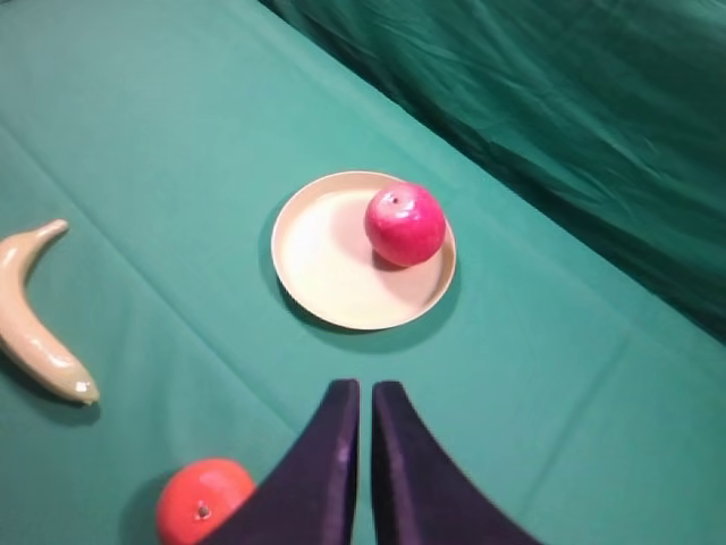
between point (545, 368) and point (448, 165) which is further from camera point (448, 165)
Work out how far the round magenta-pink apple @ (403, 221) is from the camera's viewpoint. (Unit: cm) 52.4
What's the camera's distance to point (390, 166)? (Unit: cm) 64.6
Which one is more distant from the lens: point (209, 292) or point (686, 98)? point (209, 292)
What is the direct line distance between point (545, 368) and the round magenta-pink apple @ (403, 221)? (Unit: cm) 19.5
